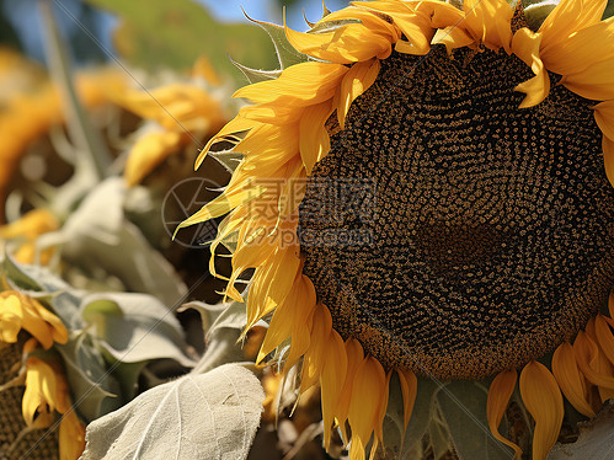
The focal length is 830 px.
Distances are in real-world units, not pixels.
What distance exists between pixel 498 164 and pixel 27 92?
126 cm

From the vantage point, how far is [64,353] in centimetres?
61

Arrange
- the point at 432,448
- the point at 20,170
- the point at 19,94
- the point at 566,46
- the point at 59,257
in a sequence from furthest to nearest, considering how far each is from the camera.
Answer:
the point at 19,94
the point at 20,170
the point at 59,257
the point at 432,448
the point at 566,46

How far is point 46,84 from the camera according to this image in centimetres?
154

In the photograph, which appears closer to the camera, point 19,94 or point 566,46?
point 566,46

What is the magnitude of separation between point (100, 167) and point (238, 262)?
1.45 feet

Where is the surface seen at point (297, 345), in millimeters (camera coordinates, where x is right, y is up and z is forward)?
(-6, -72, 518)

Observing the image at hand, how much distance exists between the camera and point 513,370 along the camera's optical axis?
1.76 ft

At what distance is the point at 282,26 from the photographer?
50cm

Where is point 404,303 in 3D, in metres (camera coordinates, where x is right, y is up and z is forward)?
(0.06, -0.05, 0.52)

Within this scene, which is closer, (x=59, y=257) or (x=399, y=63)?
(x=399, y=63)

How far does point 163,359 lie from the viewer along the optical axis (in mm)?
632

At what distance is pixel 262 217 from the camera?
503mm

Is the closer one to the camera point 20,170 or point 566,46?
point 566,46

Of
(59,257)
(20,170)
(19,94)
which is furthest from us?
(19,94)

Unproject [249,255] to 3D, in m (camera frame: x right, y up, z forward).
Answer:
(-0.04, -0.02, 0.50)

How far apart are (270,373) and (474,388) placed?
0.17 m

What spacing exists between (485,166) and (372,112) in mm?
74

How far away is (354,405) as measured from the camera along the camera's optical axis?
21.1 inches

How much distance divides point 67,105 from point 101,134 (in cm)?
18

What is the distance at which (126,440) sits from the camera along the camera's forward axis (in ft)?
1.71

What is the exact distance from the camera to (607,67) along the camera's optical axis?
467 mm

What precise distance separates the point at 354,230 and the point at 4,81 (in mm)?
1357
